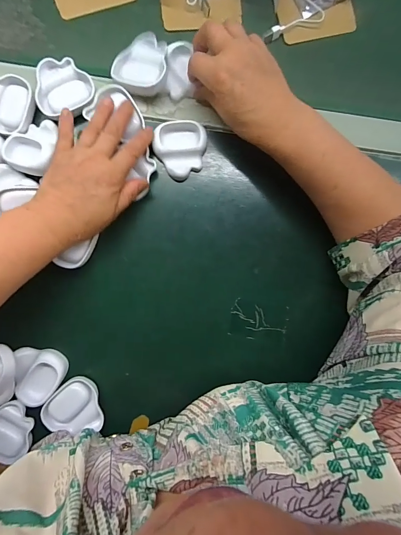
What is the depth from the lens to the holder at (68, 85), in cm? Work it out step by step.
Edges: (54, 59), (54, 120)
True size across the line of sight ≈ 6.9 cm
Apparent size = 120 − 59 = 61 px
Focal length ≈ 310 px
Distance from the camera = focal length × true size / apparent size = 310 × 6.9 / 61 = 35.1 cm
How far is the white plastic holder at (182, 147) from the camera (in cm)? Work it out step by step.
Edges: (179, 120), (179, 181)
True size across the line of sight ≈ 7.0 cm
Apparent size = 181 − 120 = 61 px
Distance from the camera = focal length × true size / apparent size = 310 × 7.0 / 61 = 35.6 cm
